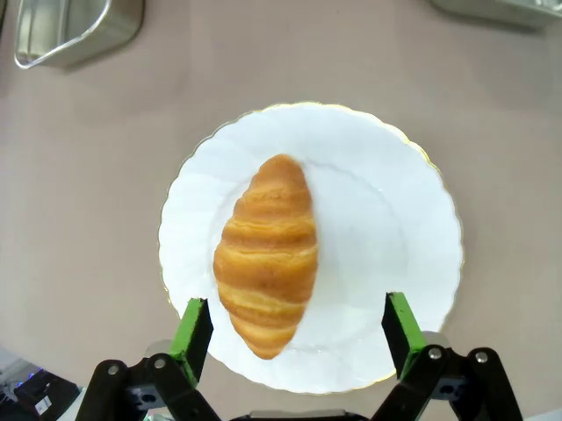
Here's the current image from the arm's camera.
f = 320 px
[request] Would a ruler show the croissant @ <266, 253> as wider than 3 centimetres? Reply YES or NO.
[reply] YES.
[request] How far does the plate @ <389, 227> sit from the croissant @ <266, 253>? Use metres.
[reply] Around 0.084 metres.
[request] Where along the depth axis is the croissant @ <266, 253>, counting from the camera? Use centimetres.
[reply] Looks like 18.8 centimetres.
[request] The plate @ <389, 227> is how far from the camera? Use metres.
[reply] Looks like 0.204 metres.
